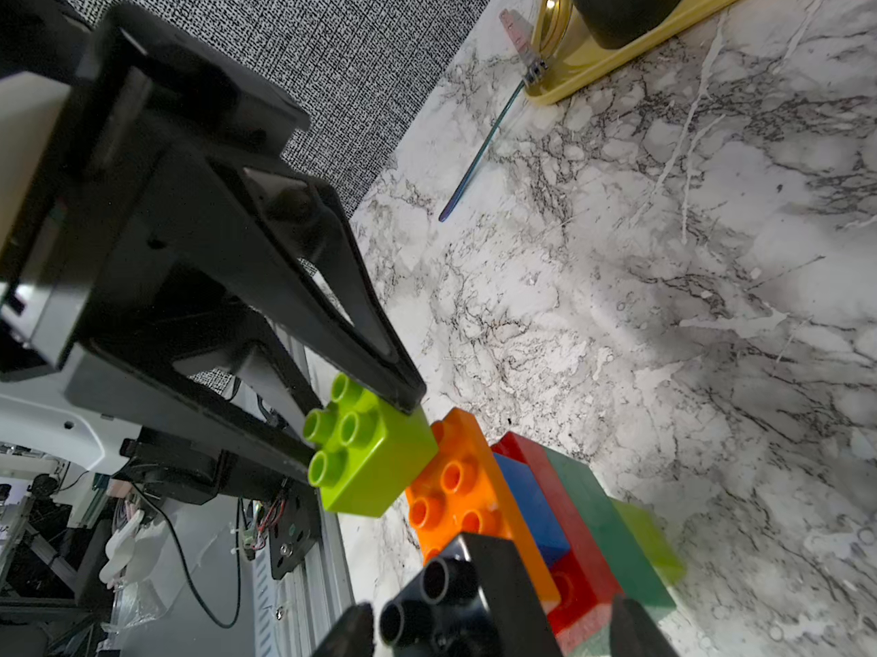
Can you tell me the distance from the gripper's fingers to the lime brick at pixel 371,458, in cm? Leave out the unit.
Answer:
5.3
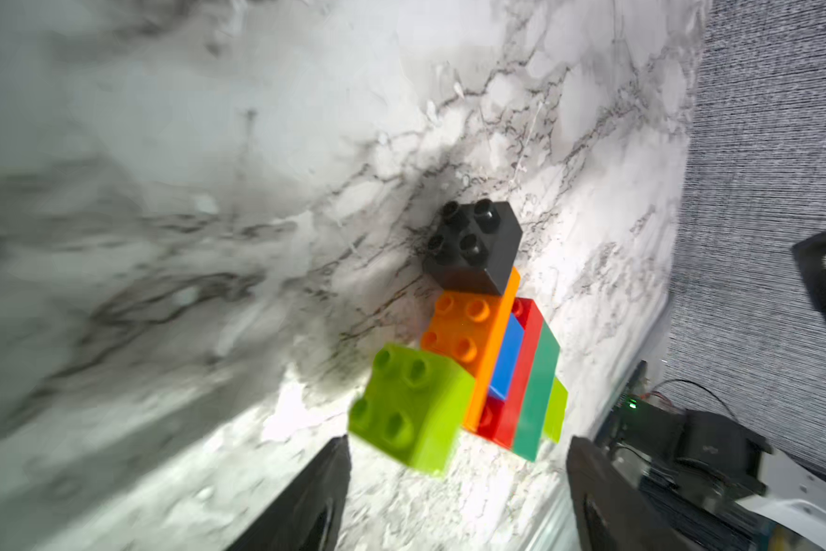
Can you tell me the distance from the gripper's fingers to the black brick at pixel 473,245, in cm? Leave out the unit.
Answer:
6.1
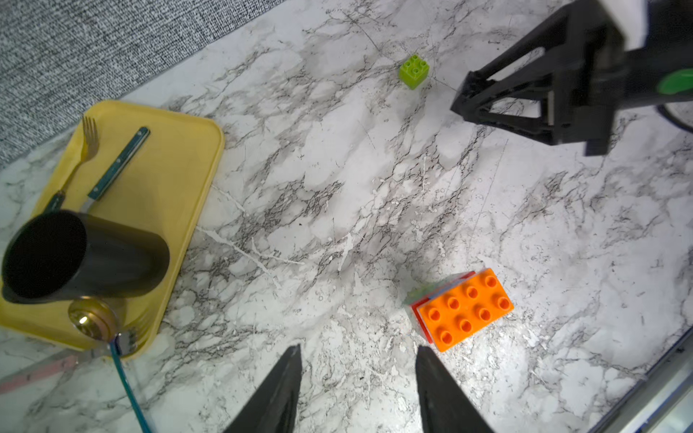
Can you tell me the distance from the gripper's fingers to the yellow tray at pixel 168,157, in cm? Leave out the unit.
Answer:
37.0
